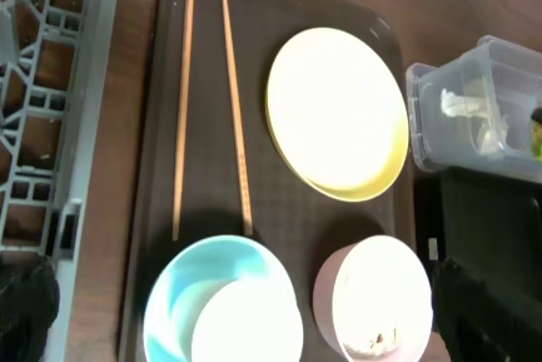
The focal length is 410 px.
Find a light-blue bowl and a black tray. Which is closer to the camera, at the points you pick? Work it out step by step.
Light-blue bowl: at (223, 259), depth ~ 31.3 cm
Black tray: at (307, 224), depth ~ 39.3 cm
Comparison: 31.3 < 39.3
Closer: light-blue bowl
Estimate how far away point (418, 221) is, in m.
0.464
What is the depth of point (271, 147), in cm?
39.4
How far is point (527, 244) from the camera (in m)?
0.551
